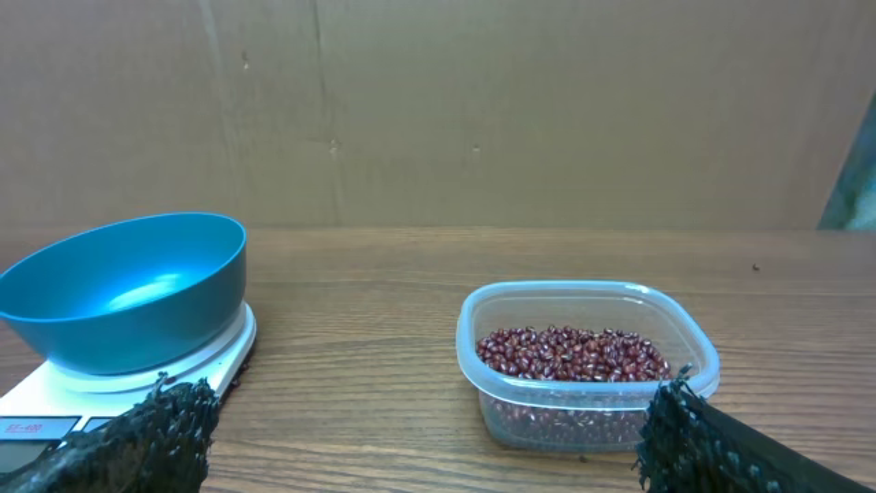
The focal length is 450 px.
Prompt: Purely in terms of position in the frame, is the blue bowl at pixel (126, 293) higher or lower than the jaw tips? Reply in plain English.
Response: The blue bowl at pixel (126, 293) is higher in the frame.

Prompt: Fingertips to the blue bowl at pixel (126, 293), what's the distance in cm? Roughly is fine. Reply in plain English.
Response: Distance is 41 cm.

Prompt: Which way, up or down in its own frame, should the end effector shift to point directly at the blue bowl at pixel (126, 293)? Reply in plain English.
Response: You'd move down.

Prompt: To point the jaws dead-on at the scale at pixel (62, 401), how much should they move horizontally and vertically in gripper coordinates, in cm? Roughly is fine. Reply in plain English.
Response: It's 27 cm to the left and 16 cm down.

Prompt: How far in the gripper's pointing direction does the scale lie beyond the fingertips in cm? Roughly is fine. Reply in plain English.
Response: Around 16 cm to go.

